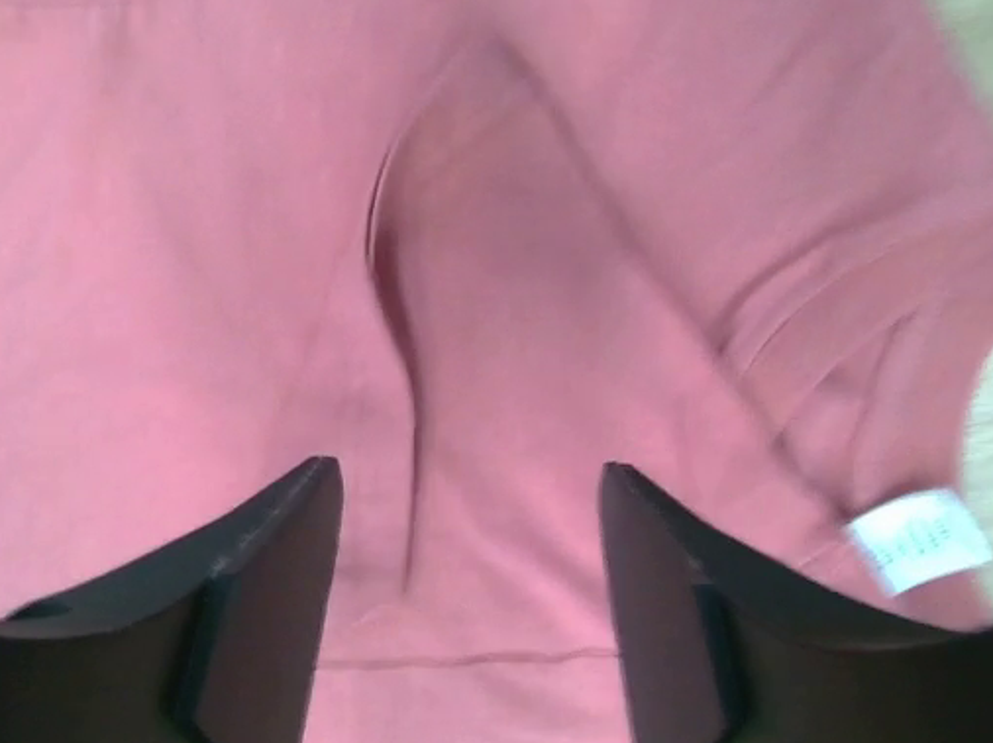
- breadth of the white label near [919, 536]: 2.9cm
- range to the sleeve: 19.8cm
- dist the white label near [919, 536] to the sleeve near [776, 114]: 12.3cm
